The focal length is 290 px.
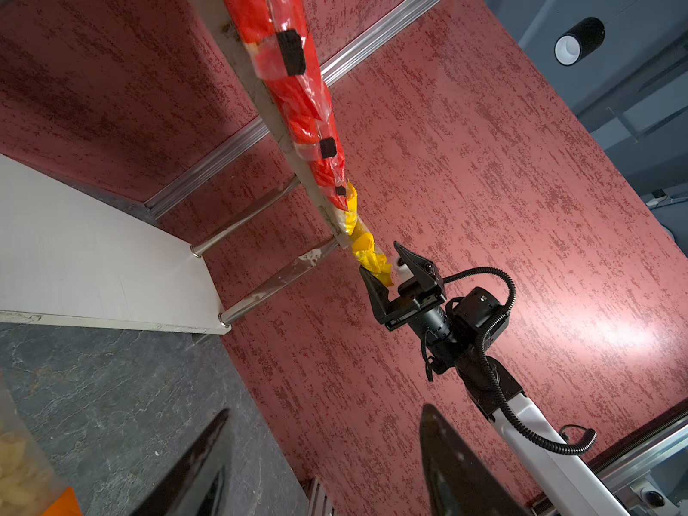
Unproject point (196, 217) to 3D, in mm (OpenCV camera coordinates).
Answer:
(-380, -97, 724)

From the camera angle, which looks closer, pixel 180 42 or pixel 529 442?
pixel 529 442

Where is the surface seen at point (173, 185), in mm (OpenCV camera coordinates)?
(-425, -169, 698)

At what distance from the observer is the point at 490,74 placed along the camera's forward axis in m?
0.709

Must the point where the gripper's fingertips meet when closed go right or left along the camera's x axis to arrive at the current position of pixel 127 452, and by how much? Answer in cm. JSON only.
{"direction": "left", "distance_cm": 24.7}

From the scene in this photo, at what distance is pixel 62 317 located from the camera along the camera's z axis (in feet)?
0.906

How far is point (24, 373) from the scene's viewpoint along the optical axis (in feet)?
0.899

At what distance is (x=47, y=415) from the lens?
27.4cm

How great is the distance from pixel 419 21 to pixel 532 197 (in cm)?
48.3

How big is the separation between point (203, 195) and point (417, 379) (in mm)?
673

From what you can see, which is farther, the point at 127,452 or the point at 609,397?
the point at 609,397

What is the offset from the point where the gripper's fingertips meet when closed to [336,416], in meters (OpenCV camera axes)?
(-0.012, 0.294, 0.586)

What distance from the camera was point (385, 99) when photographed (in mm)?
716

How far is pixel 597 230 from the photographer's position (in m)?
0.679

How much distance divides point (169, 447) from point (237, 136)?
61.0 cm

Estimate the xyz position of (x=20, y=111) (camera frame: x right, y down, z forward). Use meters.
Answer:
(-0.448, -0.190, 0.374)

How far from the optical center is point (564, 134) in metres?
0.694

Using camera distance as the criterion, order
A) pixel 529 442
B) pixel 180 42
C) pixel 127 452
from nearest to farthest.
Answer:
1. pixel 127 452
2. pixel 529 442
3. pixel 180 42

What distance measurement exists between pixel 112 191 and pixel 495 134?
34.27 inches

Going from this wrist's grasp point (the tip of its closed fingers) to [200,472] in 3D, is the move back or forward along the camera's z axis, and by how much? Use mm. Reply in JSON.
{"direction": "back", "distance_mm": 26}

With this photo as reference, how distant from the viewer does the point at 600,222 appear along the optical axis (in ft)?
2.230

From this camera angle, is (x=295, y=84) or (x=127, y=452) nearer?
(x=295, y=84)

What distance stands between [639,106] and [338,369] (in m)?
2.610

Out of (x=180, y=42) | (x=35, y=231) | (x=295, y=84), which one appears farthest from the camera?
(x=180, y=42)

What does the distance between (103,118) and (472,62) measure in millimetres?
783

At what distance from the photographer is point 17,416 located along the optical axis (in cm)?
22.3

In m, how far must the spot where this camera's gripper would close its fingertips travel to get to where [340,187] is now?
0.217
